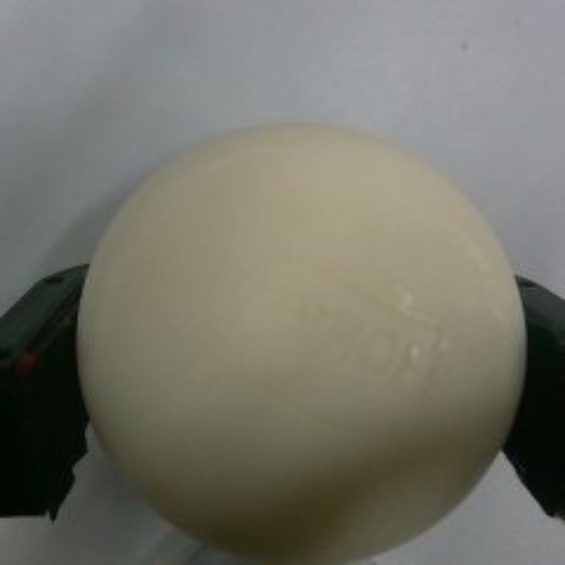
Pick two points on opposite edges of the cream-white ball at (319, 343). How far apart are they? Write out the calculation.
Actual size ≈ 6.3 cm
Edges: (78, 343), (523, 343)
Size in pixels = 523 − 78 = 445 px
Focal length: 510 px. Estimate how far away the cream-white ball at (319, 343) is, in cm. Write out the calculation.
Distance from the camera = focal length × actual size ÷ size in pixels = 510 × 6.3 ÷ 445 = 7.2 cm
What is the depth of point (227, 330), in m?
0.067
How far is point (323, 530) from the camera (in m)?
0.068
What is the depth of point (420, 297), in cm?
6.7
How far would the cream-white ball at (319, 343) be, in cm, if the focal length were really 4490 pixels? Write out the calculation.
Distance from the camera = focal length × actual size ÷ size in pixels = 4490 × 6.3 ÷ 445 = 63.6 cm
